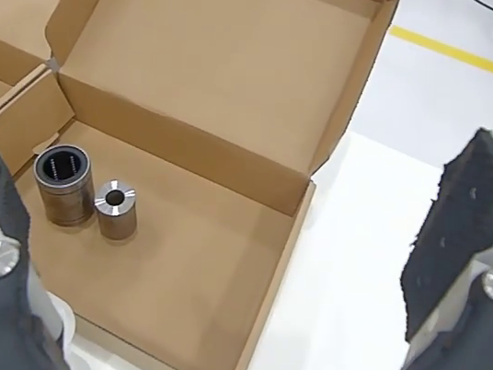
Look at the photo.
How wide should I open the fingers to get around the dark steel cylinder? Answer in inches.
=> 1.8 inches
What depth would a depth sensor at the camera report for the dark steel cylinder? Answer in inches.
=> 15.6 inches
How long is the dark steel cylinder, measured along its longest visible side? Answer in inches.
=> 3.3 inches
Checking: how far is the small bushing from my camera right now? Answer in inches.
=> 16.1 inches
